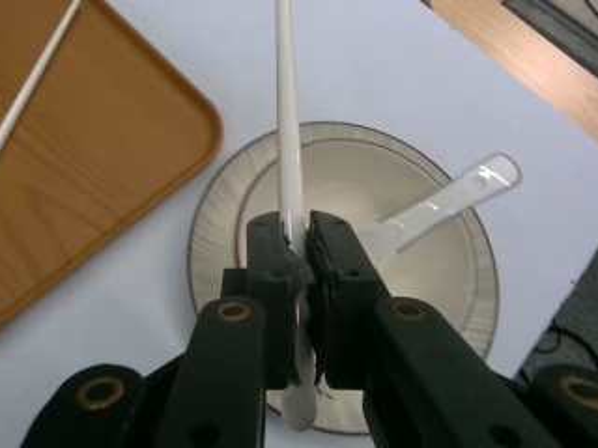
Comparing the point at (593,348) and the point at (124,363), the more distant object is the point at (593,348).
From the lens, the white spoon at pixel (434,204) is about 8.2in away.
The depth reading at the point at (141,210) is 9.5in.
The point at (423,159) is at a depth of 10.7in.
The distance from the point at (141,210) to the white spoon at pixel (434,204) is 6.6in.
